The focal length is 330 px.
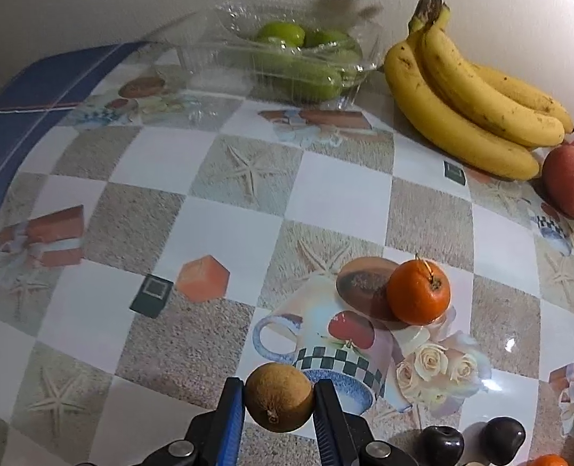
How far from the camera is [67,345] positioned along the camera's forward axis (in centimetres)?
15.7

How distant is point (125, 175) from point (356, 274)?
178 millimetres

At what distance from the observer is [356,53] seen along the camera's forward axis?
0.27 meters

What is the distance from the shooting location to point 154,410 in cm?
14.3

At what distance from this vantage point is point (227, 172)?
0.742ft

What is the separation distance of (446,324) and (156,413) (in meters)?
0.18

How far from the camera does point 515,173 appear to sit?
0.24 metres

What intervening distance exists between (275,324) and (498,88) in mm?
290

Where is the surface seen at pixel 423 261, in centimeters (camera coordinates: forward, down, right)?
(16.8, 1.3, 7.5)

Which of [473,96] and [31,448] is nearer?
[31,448]

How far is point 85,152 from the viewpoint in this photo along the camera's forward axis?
23.6 centimetres

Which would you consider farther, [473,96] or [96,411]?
[473,96]

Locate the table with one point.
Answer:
(142, 225)

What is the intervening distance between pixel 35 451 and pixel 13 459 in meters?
0.02

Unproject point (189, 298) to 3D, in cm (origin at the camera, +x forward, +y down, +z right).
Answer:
(17.8, 3.6, -5.6)

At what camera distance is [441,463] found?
12.0cm

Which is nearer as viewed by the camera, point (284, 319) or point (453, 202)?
point (284, 319)

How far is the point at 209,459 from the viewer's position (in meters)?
0.06

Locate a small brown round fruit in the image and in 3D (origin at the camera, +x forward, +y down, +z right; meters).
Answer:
[279,396], at (0.103, 0.056, -0.003)
